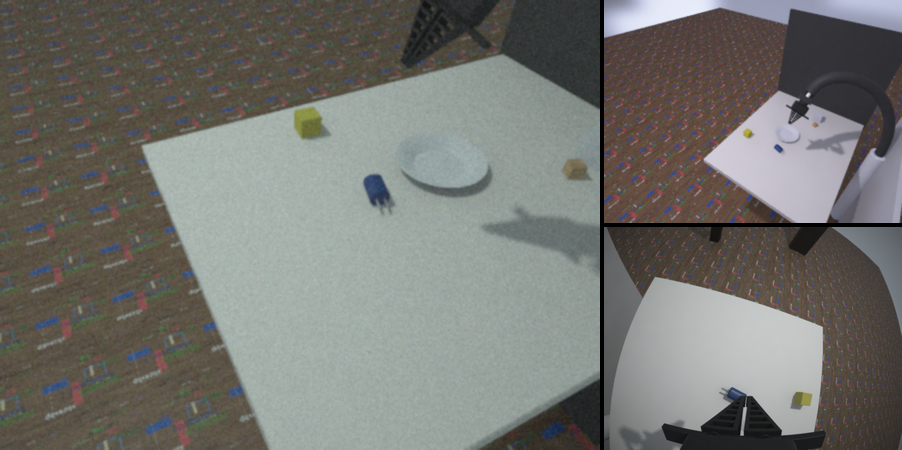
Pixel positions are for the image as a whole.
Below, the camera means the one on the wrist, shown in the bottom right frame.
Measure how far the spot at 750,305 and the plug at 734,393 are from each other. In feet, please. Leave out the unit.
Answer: 1
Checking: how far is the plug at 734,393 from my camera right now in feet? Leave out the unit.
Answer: 1
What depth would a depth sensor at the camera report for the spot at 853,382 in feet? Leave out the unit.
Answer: 5
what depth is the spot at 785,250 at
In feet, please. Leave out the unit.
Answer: 6
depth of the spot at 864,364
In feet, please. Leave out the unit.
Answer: 5
